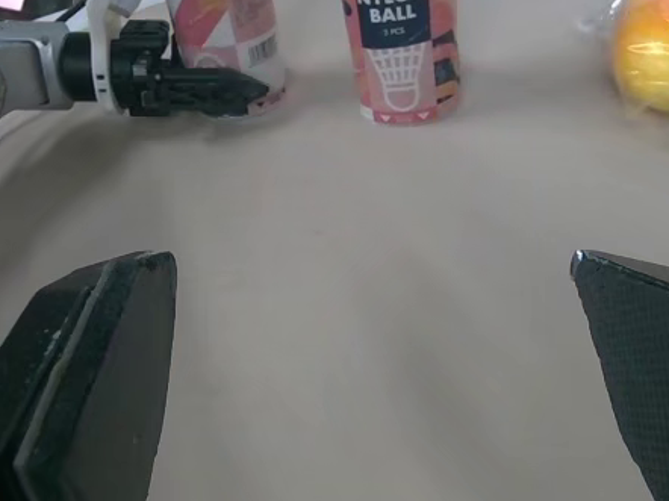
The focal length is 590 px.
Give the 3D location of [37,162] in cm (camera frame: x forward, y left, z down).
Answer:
(40.2, 20.7, -6.1)

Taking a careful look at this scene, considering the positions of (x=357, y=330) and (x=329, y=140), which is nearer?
(x=357, y=330)

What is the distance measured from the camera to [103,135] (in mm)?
413

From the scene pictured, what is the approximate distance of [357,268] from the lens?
270 mm

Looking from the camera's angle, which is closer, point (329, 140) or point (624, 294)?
point (624, 294)

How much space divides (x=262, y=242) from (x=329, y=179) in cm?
5.8

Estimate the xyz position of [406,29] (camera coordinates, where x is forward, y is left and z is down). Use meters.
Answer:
(0.321, -0.039, -0.121)

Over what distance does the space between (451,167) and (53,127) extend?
0.302 meters

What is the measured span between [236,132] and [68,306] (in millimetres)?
327

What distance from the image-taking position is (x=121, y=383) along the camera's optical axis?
0.070 m

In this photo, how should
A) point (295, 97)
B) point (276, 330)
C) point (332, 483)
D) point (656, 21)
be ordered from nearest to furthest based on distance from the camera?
1. point (332, 483)
2. point (276, 330)
3. point (656, 21)
4. point (295, 97)

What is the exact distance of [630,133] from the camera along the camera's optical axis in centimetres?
31.2

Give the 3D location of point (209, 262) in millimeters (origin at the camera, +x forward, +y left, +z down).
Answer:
(290, 61, 6)

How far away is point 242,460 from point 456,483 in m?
0.072

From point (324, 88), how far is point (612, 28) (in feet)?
0.603

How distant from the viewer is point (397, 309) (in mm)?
248

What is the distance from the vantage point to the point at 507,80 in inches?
14.82

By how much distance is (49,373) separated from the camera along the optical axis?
0.198ft

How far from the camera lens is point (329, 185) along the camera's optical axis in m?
0.323

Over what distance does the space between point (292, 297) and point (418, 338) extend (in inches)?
2.36

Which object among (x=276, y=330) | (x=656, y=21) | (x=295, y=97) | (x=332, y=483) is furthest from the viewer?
(x=295, y=97)

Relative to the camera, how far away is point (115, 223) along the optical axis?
1.091 ft

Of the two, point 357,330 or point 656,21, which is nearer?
point 357,330
